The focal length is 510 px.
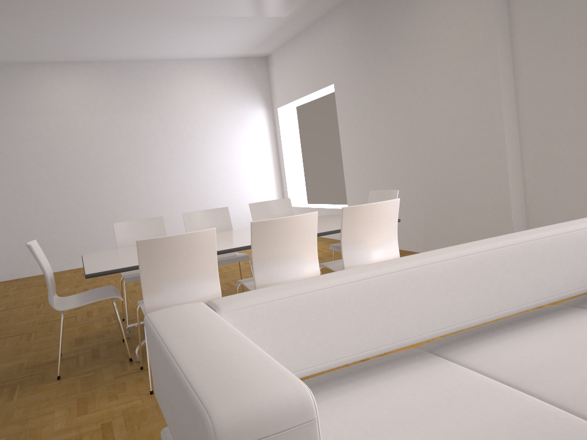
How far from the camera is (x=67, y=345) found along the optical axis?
424 cm

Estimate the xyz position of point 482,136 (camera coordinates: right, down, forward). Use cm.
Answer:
(192, -74, 516)

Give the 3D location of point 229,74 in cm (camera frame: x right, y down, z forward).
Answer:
(-122, -259, 973)

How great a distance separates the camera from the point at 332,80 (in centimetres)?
778

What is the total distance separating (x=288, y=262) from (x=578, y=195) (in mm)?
2817

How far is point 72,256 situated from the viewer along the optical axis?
28.5 ft

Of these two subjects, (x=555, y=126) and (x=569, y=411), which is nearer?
(x=569, y=411)

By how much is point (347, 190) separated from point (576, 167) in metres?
3.76

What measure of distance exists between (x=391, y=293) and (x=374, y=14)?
18.7 feet

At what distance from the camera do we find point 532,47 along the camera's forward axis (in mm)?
4694

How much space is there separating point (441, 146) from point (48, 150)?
641 centimetres

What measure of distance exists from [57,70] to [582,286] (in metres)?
8.72

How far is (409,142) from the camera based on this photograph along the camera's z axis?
20.5ft

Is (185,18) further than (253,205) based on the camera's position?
Yes

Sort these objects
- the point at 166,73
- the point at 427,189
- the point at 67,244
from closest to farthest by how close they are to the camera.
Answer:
1. the point at 427,189
2. the point at 67,244
3. the point at 166,73

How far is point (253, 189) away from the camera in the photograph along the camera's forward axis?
9.97 meters

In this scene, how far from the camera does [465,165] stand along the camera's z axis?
17.9 ft

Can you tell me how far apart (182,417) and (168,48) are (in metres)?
8.34

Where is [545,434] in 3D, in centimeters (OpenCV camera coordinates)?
(60, 53, 120)

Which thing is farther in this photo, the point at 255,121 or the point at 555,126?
the point at 255,121

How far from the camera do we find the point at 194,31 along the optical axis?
25.5 ft

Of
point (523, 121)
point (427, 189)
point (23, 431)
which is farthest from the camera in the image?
point (427, 189)

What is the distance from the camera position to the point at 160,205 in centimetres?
926
